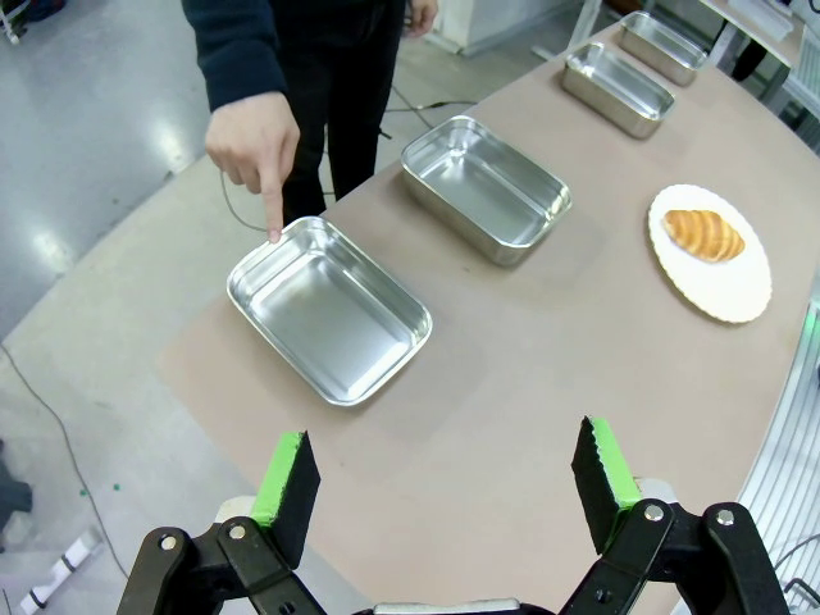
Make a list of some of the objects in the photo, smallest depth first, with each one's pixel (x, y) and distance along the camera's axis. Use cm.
- rectangular metal tray: [340, 320]; 48.1 cm
- croissant: [705, 235]; 52.6 cm
- white plate: [738, 290]; 53.1 cm
- rectangular metal tray: [500, 201]; 56.2 cm
- rectangular metal tray: [610, 85]; 69.9 cm
- rectangular metal tray: [645, 37]; 78.1 cm

